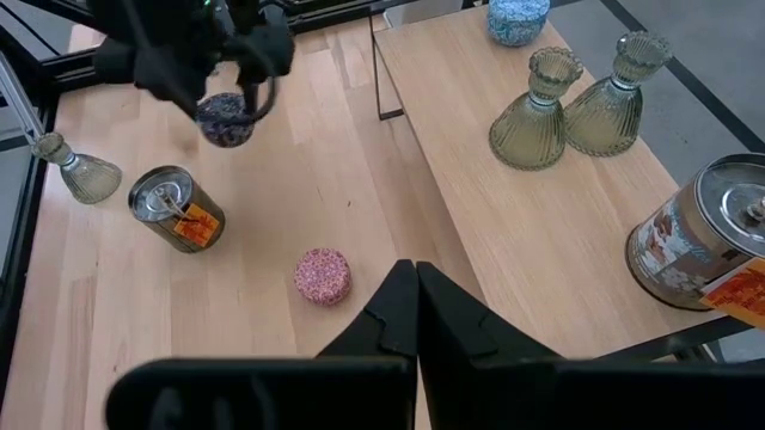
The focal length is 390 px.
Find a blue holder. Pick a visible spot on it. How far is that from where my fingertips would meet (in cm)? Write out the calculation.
Where the fingertips would meet: at (416, 279), depth ~ 10.9 cm
Blue holder: at (516, 19), depth ~ 39.4 cm
Forward = object depth - fingertip depth = 39.4 - 10.9 = 28.5 cm
Right of the fingertips ~ 13.1 cm
Down from the fingertips ~ -21.8 cm
Total distance = sqrt(forward**2 + right**2 + down**2) = sqrt(28.5**2 + 13.1**2 + (-21.8)**2) = 38.2 cm
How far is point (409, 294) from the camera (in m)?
0.082
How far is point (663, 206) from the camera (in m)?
0.264
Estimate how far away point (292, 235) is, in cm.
49.9
